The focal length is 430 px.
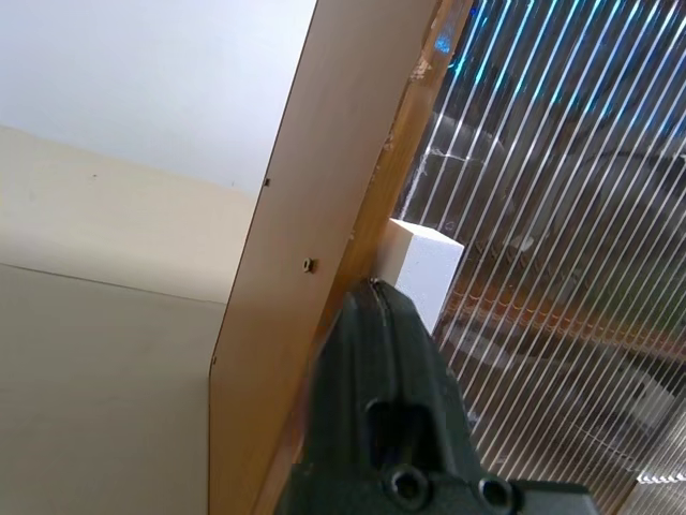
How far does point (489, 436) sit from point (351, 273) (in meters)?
0.117

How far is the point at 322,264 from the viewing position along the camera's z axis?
11.7 cm

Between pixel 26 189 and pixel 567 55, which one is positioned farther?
pixel 26 189

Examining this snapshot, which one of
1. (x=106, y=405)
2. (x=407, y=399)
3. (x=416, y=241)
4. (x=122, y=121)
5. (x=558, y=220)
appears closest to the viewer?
(x=407, y=399)

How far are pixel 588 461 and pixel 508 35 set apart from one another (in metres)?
0.200

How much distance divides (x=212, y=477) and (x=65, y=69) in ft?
1.725

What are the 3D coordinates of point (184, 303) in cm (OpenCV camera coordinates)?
(-12.8, 3.6, 34.1)

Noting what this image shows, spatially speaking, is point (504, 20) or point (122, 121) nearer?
point (504, 20)

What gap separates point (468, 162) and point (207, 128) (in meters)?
0.537

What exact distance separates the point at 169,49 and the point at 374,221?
550mm

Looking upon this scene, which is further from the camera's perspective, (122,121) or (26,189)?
(122,121)

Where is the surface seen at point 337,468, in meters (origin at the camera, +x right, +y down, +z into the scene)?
(-0.001, 0.031, 0.062)

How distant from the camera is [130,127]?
550 millimetres

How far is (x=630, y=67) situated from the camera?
0.427ft

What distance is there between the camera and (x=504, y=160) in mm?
126

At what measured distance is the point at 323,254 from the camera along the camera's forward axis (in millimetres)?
117

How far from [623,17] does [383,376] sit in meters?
0.126

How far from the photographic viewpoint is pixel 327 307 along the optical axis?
109 mm

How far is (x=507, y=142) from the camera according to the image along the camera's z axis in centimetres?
12.5

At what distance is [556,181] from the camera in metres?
0.137

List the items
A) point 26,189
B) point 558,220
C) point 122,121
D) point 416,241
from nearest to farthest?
point 416,241 < point 558,220 < point 26,189 < point 122,121

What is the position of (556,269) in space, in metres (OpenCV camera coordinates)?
(0.077, 0.004, 0.151)

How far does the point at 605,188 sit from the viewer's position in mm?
144
